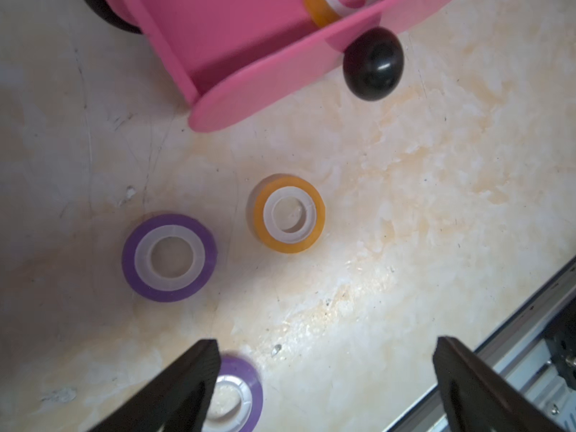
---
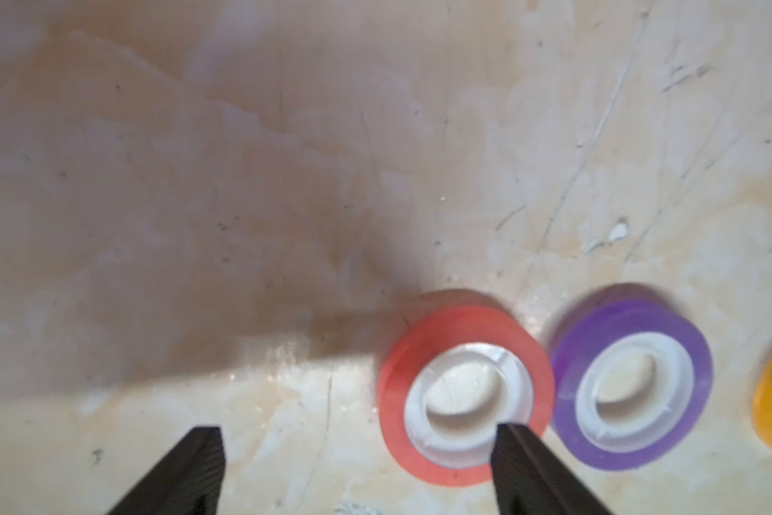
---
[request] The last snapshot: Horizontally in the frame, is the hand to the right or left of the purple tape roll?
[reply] left
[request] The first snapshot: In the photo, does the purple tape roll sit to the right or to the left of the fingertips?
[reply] left
